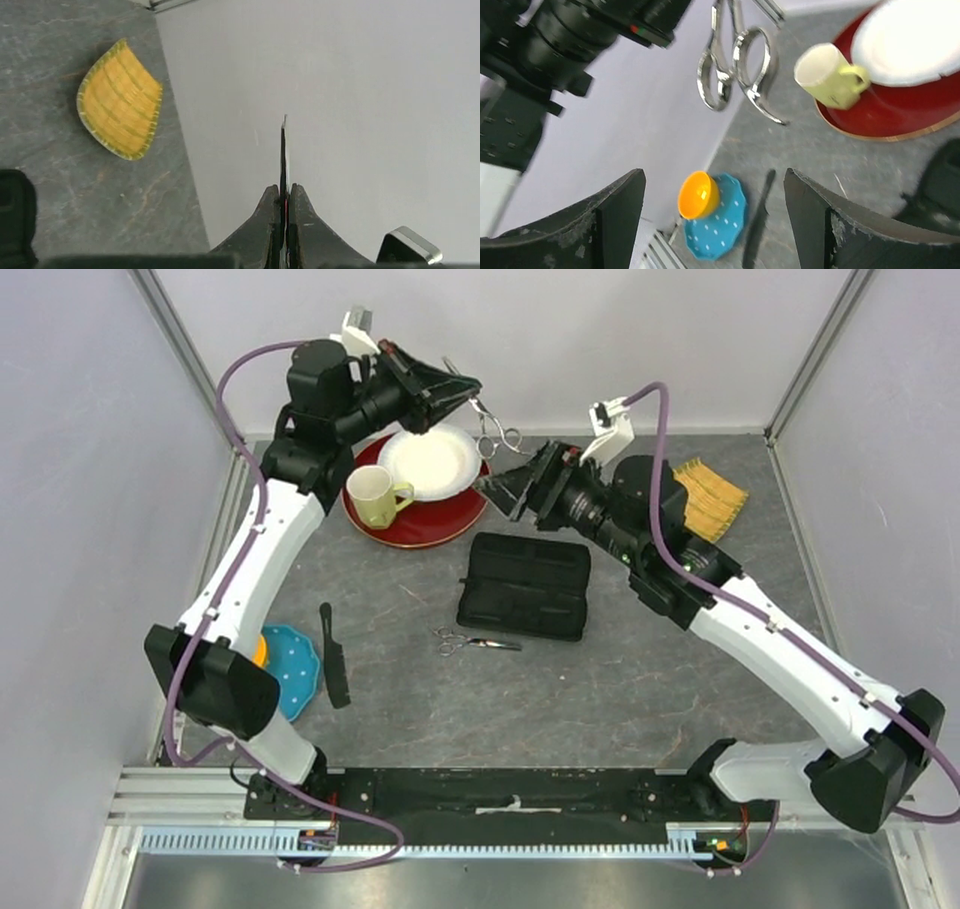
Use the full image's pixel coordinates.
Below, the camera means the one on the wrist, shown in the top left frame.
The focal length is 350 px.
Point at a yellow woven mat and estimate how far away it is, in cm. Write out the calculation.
Location: (120, 110)
Endpoints: (90, 68), (153, 136)
Size in the image = √((153 − 90)² + (136 − 68)²) = 93 px
Physical size ≈ 16.6 cm
Depth = focal length × physical size ÷ size in the image = 350 × 16.6 ÷ 93 = 62.5 cm
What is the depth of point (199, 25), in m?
0.828
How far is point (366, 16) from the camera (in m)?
0.735
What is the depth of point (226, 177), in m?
0.860
